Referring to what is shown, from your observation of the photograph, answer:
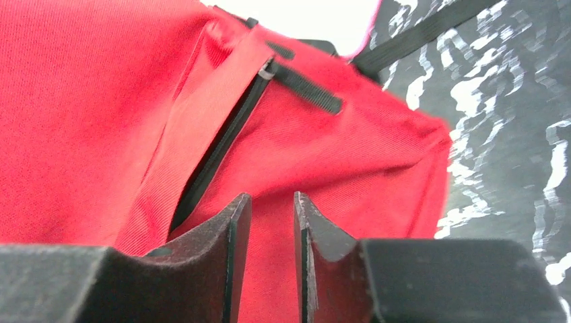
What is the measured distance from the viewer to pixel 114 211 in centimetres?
18.3

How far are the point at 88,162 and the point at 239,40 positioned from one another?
0.383 ft

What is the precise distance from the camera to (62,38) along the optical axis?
0.489ft

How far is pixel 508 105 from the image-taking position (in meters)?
0.303

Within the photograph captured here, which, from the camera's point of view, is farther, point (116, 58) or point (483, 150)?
point (483, 150)

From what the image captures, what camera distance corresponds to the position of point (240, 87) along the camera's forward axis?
14.1cm

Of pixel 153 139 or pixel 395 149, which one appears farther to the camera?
pixel 395 149

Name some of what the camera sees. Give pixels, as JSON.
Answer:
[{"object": "black zipper", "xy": [222, 141]}]

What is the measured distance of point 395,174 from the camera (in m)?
0.245

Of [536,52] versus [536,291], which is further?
[536,52]

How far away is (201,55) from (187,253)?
13.2cm

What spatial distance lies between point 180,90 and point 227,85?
0.048m

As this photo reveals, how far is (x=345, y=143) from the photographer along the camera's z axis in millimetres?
212

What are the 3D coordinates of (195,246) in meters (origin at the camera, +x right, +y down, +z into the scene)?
(-0.024, 0.022, 0.078)

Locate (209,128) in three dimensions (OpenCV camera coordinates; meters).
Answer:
(-0.036, -0.017, 0.138)

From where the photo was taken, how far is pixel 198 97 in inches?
5.62

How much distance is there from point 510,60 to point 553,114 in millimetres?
70

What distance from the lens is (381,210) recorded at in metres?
0.246
